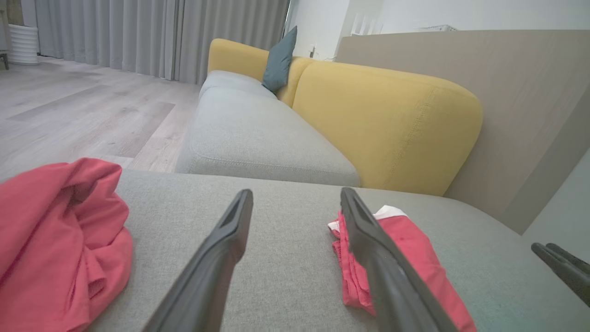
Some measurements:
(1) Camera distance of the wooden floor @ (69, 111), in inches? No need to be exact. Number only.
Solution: 55
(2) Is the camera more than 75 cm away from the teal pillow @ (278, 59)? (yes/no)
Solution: Yes.
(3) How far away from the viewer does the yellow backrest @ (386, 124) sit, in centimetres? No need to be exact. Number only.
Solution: 73
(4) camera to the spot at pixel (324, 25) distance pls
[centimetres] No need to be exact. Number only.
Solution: 198
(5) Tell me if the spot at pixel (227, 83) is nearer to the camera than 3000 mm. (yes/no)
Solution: Yes.
